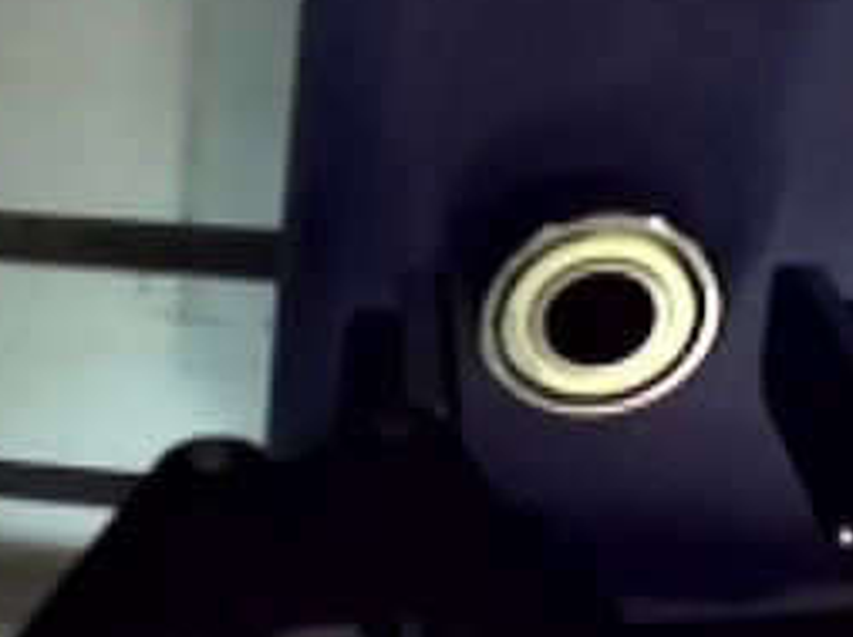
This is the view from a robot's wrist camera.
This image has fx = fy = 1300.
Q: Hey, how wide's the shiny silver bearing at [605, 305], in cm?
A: 3.4 cm
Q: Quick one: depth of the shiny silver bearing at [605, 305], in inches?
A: 7.1 in
